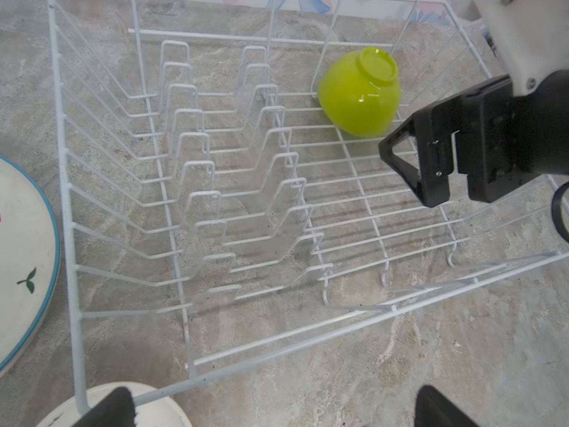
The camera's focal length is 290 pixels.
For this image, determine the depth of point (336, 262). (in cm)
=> 34.0
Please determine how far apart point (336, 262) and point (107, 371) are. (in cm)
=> 24.7
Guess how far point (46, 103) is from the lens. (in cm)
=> 31.8
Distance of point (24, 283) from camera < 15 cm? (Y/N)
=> N
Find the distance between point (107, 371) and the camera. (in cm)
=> 23.6
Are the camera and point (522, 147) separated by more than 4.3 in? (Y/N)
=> Y
